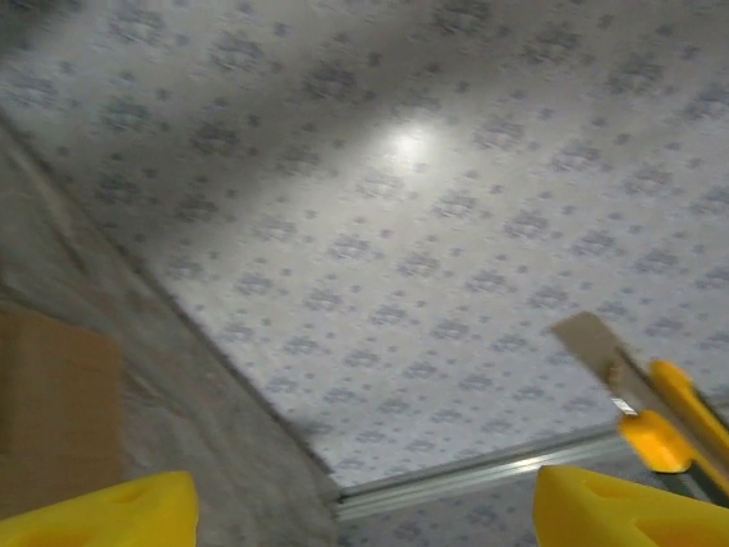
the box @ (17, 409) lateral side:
left
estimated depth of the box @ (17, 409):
221 millimeters
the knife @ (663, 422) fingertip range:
106 millimeters
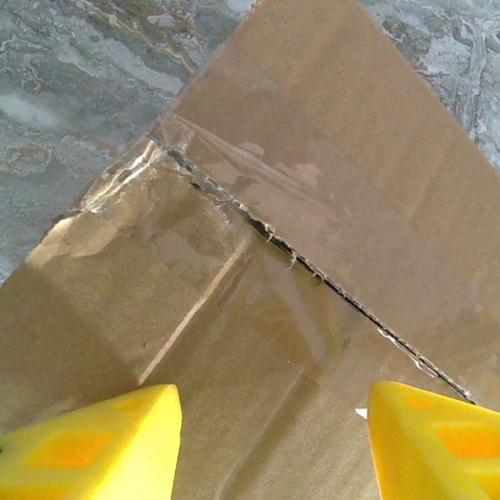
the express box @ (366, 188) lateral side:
right
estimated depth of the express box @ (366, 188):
101 millimeters
